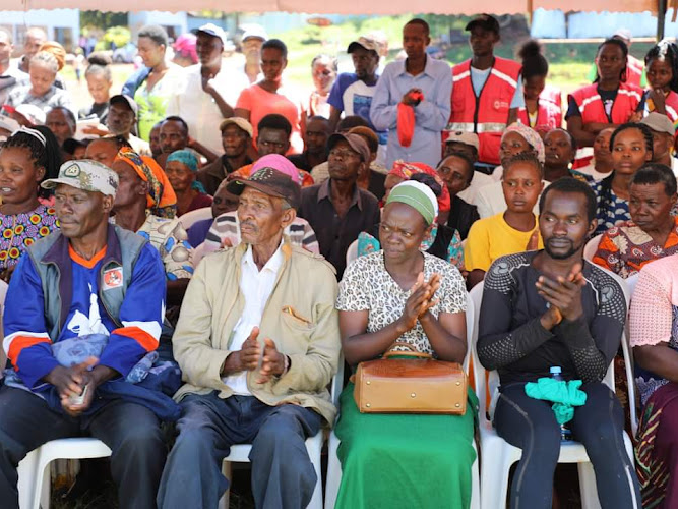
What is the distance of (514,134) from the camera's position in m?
6.33

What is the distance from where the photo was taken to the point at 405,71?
7.40 meters

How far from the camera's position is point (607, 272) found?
13.3ft

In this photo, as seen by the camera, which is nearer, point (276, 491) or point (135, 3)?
point (276, 491)

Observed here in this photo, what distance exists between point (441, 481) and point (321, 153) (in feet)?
13.8

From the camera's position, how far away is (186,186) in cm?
619

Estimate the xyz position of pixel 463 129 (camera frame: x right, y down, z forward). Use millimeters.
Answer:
(1026, -1030, 7632)

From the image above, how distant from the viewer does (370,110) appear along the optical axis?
7611 millimetres

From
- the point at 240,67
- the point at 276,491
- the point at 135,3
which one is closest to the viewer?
the point at 276,491

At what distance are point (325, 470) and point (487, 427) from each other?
2.67 feet

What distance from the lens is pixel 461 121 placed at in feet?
25.0

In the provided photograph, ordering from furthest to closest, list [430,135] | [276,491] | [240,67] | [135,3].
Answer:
[240,67]
[430,135]
[135,3]
[276,491]

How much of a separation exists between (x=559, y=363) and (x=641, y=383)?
0.46m

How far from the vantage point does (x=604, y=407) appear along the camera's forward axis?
3.71 m

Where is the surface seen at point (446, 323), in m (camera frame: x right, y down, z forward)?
(0.46, 0.29, 3.94)

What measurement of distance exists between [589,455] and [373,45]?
5.48 meters

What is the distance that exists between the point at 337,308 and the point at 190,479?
995 mm

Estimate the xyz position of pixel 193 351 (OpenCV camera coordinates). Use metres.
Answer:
(-0.60, 0.40, 3.80)

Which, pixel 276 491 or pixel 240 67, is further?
pixel 240 67

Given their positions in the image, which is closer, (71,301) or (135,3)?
(71,301)

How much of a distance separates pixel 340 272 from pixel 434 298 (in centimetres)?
171

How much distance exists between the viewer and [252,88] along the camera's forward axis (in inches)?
320

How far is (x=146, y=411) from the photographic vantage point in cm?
364
